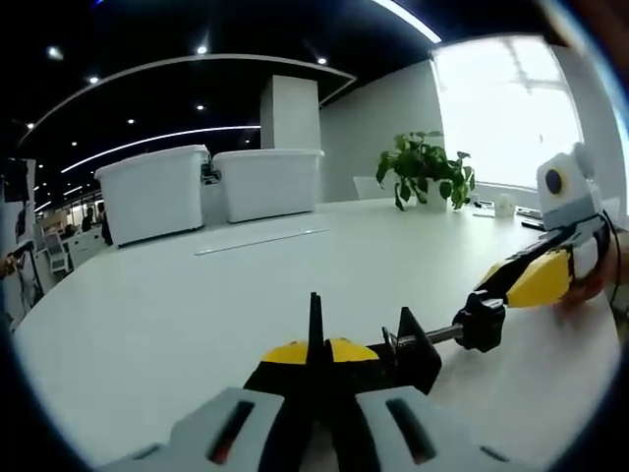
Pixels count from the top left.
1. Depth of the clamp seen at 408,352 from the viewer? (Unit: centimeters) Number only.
8.5
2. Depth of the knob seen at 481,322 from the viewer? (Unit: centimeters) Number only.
8.1
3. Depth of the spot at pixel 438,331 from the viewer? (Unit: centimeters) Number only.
9.0
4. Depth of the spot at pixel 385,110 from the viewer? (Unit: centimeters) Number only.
276.1
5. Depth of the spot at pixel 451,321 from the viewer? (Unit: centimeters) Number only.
13.9
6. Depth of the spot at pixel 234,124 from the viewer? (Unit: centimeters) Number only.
418.2
